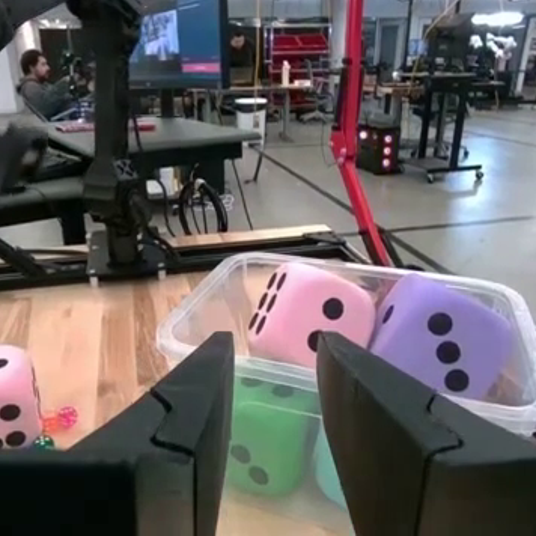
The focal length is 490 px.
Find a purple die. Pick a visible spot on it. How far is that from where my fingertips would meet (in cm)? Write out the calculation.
Where the fingertips would meet: pixel (277, 351), depth ≈ 10.9 cm
Purple die: pixel (444, 338), depth ≈ 34.9 cm
Ahead = object depth − fingertip depth = 34.9 − 10.9 = 24.0 cm
Right of the fingertips ≈ 14.3 cm
Down from the fingertips ≈ 3.2 cm
Straight-line distance = √(ahead² + right² + down²) = √(24.0² + 14.3² + 3.2²) = 28.1 cm
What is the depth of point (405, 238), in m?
3.28
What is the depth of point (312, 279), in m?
0.38
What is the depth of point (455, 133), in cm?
454.8
